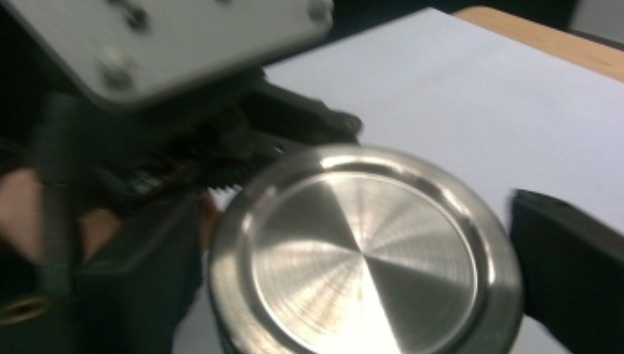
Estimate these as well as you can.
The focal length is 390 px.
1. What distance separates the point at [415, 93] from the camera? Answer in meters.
0.417m
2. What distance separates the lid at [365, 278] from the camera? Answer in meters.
0.078m
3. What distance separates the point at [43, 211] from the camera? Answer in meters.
0.100m
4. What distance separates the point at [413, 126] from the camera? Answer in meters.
0.376m
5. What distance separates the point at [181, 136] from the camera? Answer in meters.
0.118m
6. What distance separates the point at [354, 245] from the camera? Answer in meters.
0.083m
